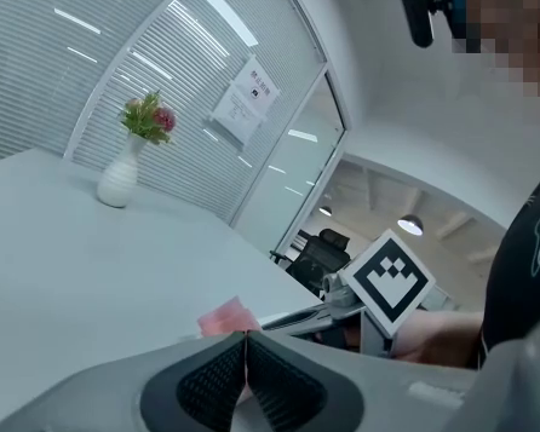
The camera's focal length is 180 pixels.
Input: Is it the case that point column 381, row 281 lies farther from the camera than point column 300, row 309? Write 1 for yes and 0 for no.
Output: 0
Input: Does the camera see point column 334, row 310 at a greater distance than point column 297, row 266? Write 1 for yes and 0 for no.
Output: 0
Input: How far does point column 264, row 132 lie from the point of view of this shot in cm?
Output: 135.0
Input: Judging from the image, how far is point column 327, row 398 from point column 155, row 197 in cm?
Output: 92.3
